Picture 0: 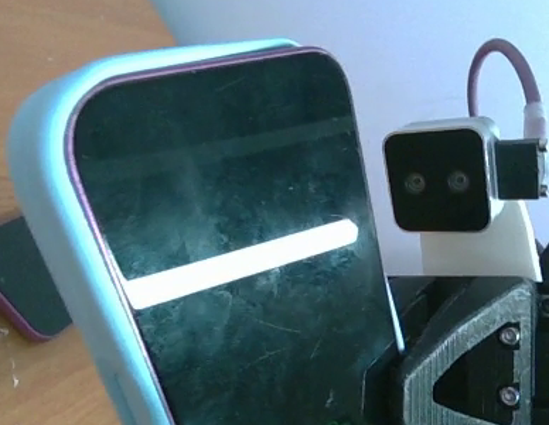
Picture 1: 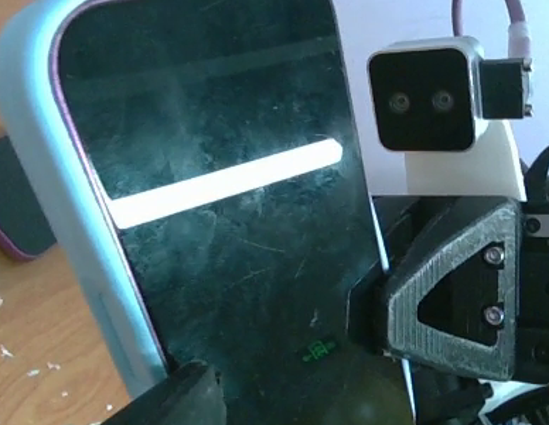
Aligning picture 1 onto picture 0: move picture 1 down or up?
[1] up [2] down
[2]
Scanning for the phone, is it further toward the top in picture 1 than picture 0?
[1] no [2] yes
[2]
